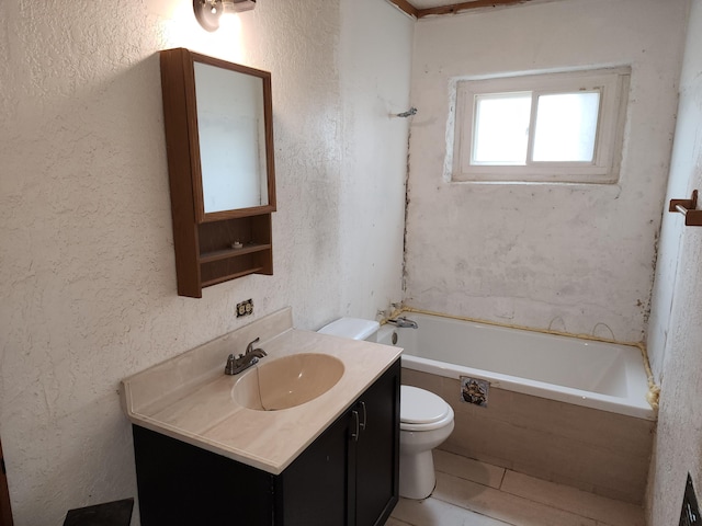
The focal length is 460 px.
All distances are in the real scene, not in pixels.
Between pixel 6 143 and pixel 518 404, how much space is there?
2.25 meters

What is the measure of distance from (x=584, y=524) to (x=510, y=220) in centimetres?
170

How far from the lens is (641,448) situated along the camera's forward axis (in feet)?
6.71

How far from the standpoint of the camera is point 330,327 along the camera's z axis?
7.48ft

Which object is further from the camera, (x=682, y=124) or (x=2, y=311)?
(x=682, y=124)

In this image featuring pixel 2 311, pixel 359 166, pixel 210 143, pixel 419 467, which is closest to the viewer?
pixel 2 311

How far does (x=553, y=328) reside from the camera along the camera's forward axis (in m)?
2.92

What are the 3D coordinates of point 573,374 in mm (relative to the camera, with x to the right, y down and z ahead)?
(1362, 682, 2797)

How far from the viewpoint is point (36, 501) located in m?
1.14

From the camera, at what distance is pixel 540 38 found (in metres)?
2.68

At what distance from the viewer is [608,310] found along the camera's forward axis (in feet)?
9.02

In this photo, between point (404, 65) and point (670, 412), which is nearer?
point (670, 412)

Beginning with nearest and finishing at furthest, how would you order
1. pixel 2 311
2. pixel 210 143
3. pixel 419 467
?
pixel 2 311 < pixel 210 143 < pixel 419 467

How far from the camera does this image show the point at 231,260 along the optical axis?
1.66 m

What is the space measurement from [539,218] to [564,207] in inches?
6.1

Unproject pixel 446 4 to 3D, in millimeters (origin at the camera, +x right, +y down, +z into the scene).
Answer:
(599, -1613, 2850)

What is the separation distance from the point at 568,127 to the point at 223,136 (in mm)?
2236

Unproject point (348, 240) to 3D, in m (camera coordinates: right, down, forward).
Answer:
(-0.02, -0.12, 2.50)

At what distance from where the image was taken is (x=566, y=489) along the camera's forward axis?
2.21 meters

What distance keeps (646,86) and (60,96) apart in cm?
273

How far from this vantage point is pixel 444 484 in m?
2.22

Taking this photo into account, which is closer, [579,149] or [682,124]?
[682,124]

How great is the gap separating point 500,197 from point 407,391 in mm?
1432
